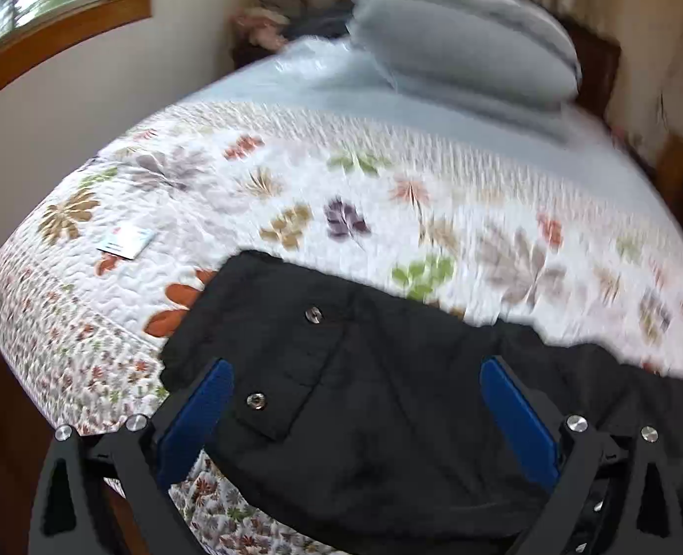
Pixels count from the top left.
Prompt: What is the distance between the camera and the spot at column 236, row 230 in cm? Number only.
Response: 36.5

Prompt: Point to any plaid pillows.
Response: No plaid pillows in view

Prompt: Does the photo show a small white card?
Response: Yes

Prompt: Looking at this photo, what's the depth of the grey pillows located at column 464, row 46 in cm? Number only.
Response: 60.7

